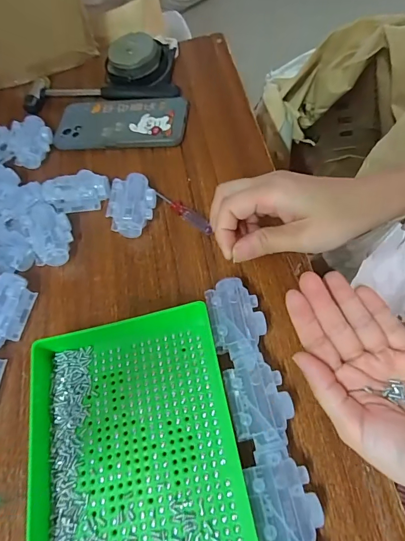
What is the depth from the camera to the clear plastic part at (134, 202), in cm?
39.7
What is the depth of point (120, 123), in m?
0.464
